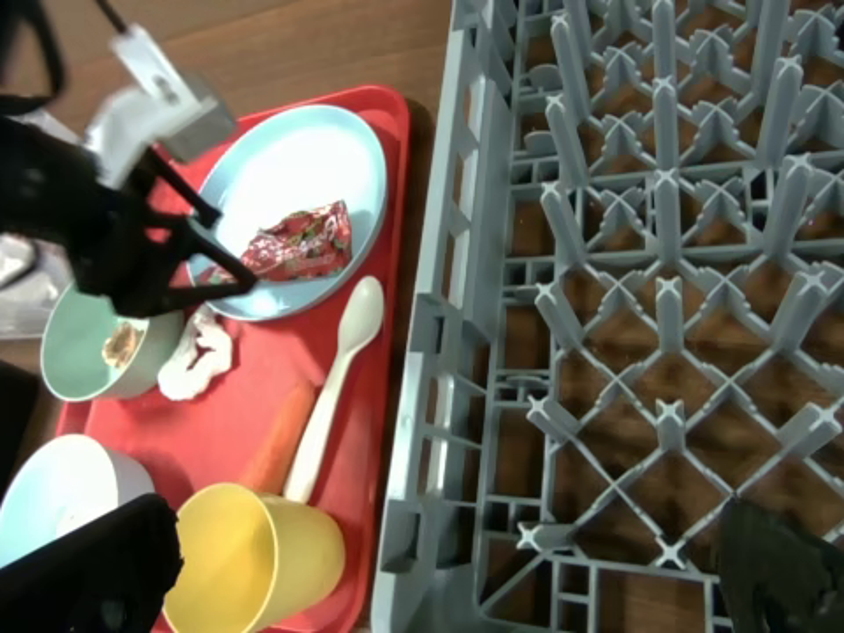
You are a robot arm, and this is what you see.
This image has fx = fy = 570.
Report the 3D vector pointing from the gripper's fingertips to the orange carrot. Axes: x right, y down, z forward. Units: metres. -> (-0.113, 0.064, 0.270)
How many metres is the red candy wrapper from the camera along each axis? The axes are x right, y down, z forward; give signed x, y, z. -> (-0.105, -0.048, 0.415)
